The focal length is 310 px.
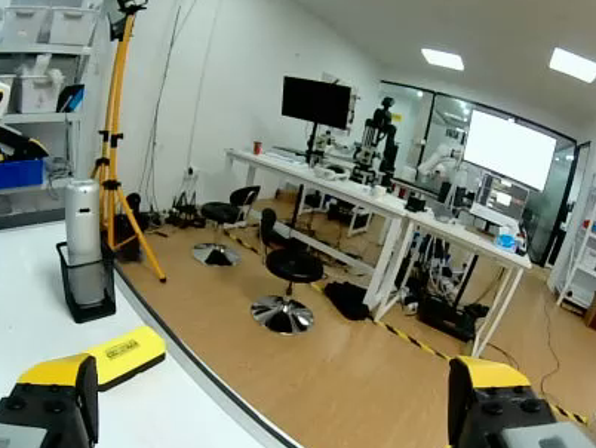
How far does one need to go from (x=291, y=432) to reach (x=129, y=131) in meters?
2.471

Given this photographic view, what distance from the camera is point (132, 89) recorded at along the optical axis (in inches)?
85.38

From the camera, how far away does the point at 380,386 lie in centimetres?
138.6

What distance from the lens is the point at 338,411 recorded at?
119.5 cm

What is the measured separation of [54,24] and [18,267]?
1624 mm

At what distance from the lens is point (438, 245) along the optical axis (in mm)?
2711

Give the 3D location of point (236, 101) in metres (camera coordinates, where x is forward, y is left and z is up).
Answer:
(3.096, 0.636, 1.302)

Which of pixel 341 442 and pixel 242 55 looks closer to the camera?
pixel 341 442

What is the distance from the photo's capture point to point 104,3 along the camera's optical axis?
4.267 ft

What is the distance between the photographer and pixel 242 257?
7.872 ft

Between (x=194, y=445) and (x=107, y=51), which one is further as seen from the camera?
(x=107, y=51)

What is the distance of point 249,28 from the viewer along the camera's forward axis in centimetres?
286.3

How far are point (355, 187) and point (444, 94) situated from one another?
158.70 inches

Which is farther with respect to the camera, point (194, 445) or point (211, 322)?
point (211, 322)

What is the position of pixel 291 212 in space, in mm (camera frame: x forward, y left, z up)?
(3795, 80, 135)

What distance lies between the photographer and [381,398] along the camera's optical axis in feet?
4.292

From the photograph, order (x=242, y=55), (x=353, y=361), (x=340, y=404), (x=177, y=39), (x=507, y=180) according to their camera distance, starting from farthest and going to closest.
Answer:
(x=242, y=55), (x=177, y=39), (x=507, y=180), (x=353, y=361), (x=340, y=404)

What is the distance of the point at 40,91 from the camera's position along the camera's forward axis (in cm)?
122.4

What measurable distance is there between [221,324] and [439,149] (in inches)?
93.99

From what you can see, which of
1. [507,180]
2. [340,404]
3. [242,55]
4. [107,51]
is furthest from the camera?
[242,55]

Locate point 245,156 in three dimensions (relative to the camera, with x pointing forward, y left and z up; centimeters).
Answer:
(237.7, 40.6, 52.8)

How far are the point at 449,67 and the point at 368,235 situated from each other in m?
3.058

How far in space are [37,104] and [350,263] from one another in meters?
2.544
